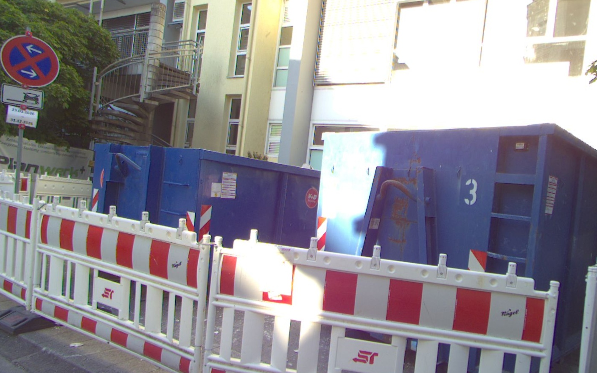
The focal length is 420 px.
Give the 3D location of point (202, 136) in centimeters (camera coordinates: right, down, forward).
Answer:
(-299, -149, 1367)

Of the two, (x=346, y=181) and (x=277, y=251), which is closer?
(x=346, y=181)

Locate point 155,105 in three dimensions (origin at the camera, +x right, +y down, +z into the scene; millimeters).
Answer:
(-3427, -1860, 10677)

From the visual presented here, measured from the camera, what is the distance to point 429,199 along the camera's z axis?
346 cm

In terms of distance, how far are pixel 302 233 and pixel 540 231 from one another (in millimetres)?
3561

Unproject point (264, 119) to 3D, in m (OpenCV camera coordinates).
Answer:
(-1.01, -2.00, 13.29)

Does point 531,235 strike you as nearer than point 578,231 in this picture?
Yes

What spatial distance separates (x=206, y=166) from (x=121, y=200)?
782 centimetres

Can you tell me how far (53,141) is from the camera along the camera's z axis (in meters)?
11.8

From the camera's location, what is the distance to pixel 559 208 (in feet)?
10.7

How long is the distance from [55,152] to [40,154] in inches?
21.8

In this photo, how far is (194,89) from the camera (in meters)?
11.4

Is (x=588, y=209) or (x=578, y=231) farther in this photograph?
(x=588, y=209)

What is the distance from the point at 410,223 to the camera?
3713 millimetres

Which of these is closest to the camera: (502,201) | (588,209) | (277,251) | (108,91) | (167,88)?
(502,201)

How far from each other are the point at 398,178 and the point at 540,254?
140 cm

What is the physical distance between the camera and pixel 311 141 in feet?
40.8

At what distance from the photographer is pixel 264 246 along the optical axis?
5476 mm

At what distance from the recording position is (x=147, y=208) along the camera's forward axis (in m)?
5.00

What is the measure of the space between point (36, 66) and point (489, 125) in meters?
8.62

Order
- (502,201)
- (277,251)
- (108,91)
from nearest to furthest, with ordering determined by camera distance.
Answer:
1. (502,201)
2. (277,251)
3. (108,91)

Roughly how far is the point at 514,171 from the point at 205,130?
37.7 ft

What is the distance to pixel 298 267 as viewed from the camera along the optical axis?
19.7ft
